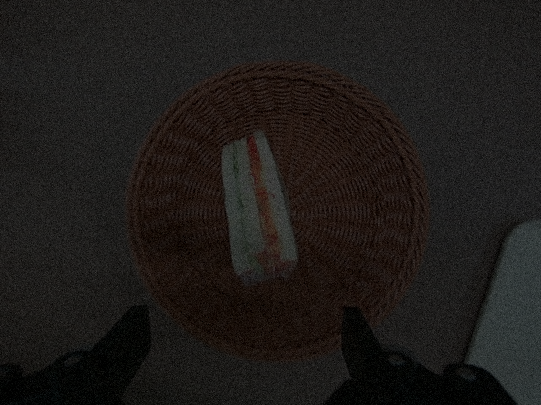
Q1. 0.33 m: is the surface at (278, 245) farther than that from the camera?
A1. no

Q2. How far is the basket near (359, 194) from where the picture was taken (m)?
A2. 0.355

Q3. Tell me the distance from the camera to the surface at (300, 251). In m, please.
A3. 0.362

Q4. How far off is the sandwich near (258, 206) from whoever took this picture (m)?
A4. 0.275

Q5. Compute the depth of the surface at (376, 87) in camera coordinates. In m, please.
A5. 0.361

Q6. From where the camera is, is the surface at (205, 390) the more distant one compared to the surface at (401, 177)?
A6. yes

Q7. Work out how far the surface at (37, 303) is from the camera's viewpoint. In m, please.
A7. 0.375

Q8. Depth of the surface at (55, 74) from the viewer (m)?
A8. 0.355

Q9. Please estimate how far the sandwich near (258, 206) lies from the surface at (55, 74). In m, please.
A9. 0.279

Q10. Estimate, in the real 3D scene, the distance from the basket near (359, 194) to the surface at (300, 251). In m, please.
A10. 0.090

